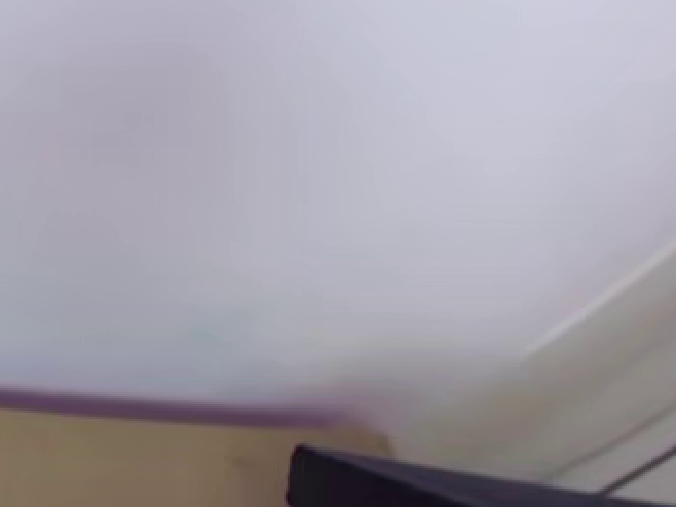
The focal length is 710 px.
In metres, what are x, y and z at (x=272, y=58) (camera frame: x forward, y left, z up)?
(0.360, 0.030, 0.101)

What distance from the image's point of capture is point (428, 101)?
0.454 m

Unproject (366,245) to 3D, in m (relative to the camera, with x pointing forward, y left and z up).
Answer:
(0.580, -0.024, 0.007)

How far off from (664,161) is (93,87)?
63.7cm

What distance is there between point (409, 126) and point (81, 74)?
230 millimetres

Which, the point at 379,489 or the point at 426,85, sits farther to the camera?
the point at 426,85

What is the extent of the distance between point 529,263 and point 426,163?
32.0 cm

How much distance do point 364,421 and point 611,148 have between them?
0.561 meters

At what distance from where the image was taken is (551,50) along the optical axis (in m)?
0.467

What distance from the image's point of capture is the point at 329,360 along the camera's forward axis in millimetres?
763

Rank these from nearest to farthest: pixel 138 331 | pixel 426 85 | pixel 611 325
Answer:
pixel 426 85 < pixel 138 331 < pixel 611 325

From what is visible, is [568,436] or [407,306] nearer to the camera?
[407,306]

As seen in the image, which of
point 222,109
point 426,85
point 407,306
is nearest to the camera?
point 222,109

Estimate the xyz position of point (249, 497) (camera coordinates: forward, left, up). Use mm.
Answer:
(665, 77, -238)

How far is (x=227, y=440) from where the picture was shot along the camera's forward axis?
689 mm

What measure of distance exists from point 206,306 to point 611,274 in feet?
2.180

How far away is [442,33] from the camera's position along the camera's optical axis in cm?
40.2

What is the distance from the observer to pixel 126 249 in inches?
17.41

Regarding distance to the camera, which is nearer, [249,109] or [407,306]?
[249,109]

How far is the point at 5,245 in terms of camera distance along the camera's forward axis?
1.256 ft

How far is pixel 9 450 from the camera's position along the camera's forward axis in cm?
47.9

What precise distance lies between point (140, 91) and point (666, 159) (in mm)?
612

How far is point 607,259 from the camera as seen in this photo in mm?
912
